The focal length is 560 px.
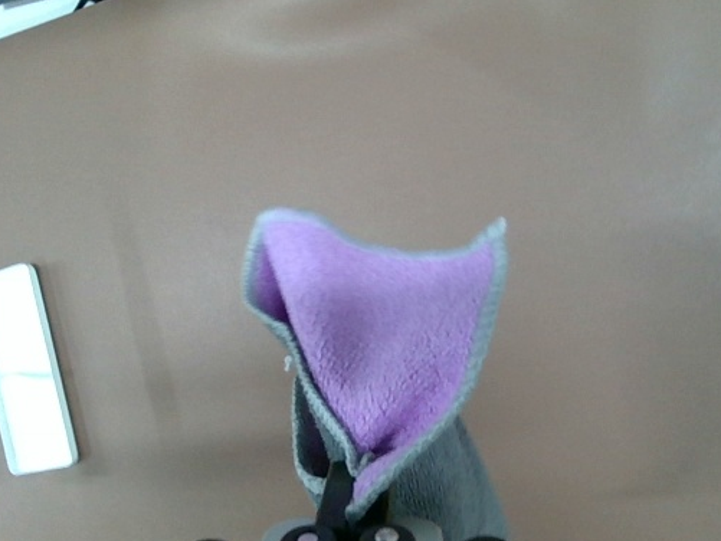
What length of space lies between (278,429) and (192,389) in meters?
0.107

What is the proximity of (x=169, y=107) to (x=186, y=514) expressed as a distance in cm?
42.8

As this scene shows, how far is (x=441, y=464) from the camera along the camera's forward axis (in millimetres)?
149

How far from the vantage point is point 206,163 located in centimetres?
57.2

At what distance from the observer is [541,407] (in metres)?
0.462

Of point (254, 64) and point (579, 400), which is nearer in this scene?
point (579, 400)

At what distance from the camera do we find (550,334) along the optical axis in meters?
0.457

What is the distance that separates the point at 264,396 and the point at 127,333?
17.7cm

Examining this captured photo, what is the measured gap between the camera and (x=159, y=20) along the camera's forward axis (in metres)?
0.585

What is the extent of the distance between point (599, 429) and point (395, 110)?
0.326 metres

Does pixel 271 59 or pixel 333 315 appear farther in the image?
pixel 271 59

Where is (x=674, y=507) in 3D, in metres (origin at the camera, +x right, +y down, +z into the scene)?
(0.255, 0.192, 0.427)

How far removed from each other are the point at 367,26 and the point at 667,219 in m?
0.305

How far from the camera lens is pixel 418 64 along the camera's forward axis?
489mm

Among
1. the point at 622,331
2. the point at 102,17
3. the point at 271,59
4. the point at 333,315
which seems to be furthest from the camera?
the point at 102,17

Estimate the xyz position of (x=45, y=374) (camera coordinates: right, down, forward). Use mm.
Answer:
(-358, 119, 652)

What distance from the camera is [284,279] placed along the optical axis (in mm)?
145

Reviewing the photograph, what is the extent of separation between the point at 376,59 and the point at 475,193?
0.151m

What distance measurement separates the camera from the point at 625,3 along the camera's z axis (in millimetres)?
427

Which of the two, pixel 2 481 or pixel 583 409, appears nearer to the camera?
pixel 583 409

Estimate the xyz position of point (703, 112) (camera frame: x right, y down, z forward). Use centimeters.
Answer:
(26.3, -12.1, 41.0)

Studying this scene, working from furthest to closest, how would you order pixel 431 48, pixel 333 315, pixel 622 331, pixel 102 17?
pixel 102 17 > pixel 431 48 > pixel 622 331 > pixel 333 315

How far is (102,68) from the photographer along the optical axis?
61.4cm
